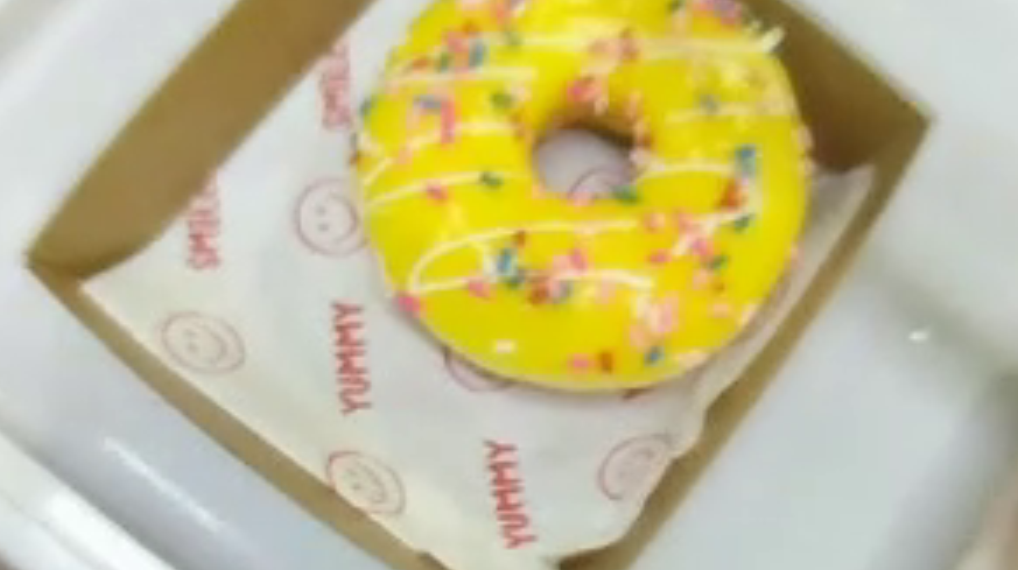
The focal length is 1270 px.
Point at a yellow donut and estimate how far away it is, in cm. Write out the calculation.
Pixel: (589, 295)
Edge pixels: (358, 171), (806, 171)
Apparent size = 806 - 358 = 448 px
True size ≈ 9.1 cm
Distance = focal length · true size / apparent size = 1270 · 9.1 / 448 = 25.8 cm
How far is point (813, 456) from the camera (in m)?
0.275
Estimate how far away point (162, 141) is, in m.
0.249
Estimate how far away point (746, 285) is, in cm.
24.9
